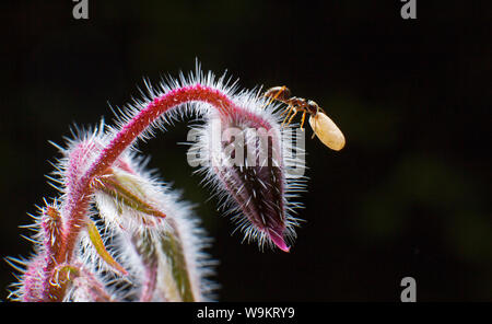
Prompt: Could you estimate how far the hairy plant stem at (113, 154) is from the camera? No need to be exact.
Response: The camera is 6 cm from the hairy plant stem at (113, 154).

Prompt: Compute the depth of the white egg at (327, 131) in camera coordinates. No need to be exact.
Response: 6 cm from the camera.

